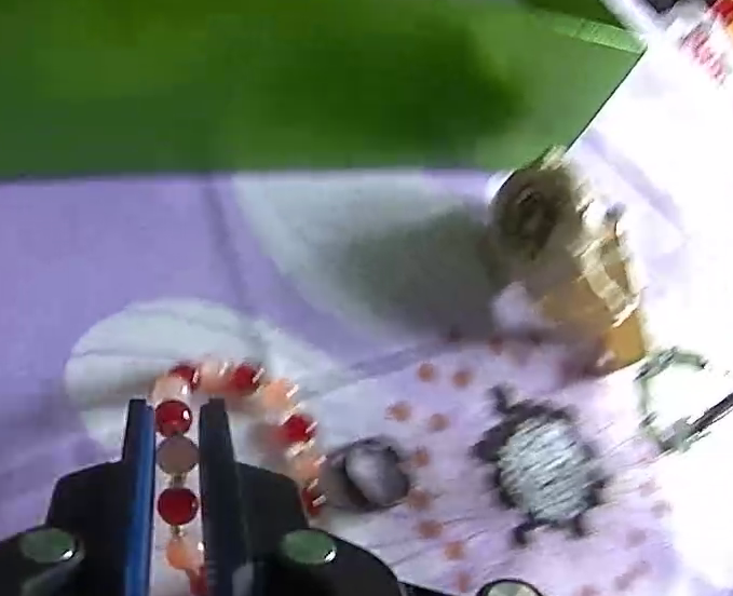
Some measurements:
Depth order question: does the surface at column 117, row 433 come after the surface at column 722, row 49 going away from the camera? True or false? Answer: False
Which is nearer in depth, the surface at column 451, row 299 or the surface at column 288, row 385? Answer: surface at column 288, row 385
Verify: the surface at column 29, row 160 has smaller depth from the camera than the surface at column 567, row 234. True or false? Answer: True
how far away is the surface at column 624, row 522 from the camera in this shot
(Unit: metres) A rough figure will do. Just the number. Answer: 0.20
